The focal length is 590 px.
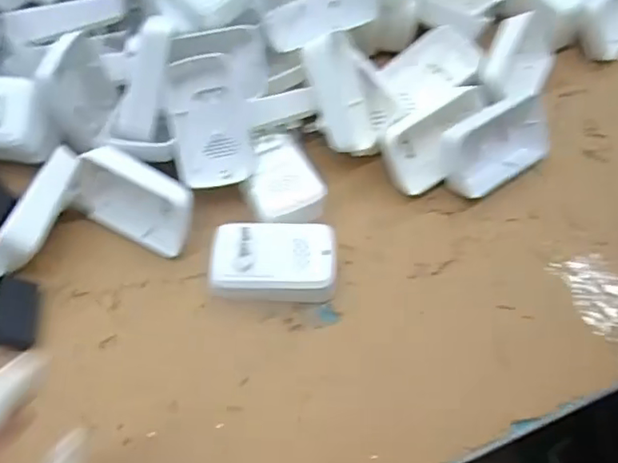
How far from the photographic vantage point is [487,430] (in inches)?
15.83

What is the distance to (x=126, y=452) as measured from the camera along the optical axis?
0.382 m

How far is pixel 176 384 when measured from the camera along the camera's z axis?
40.8cm

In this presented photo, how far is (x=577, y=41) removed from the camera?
0.598m

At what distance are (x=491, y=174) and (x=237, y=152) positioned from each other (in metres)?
0.208

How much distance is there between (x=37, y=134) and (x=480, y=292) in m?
0.363

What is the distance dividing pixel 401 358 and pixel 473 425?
0.210ft

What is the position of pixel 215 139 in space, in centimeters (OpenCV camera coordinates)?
(-7.5, -7.4, 47.3)

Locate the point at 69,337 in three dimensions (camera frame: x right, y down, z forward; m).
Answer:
(-0.172, 0.076, 0.416)

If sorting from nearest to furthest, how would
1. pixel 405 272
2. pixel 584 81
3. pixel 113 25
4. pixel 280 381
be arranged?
pixel 280 381 < pixel 405 272 < pixel 113 25 < pixel 584 81

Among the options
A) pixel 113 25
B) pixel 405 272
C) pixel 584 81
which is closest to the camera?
pixel 405 272

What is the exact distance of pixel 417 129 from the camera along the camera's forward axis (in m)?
0.506

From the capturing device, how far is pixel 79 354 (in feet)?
1.349

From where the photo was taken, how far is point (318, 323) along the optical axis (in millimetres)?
438

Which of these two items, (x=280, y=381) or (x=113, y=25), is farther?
(x=113, y=25)

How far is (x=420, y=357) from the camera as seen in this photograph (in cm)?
43.0

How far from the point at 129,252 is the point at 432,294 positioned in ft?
0.775

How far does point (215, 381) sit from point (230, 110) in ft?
0.682

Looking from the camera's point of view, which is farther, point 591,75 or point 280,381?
point 591,75

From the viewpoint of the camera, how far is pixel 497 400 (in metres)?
0.413

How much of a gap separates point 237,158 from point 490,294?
220mm

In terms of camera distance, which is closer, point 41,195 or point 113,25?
point 41,195

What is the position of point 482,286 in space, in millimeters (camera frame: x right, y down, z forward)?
(130, 42, 455)
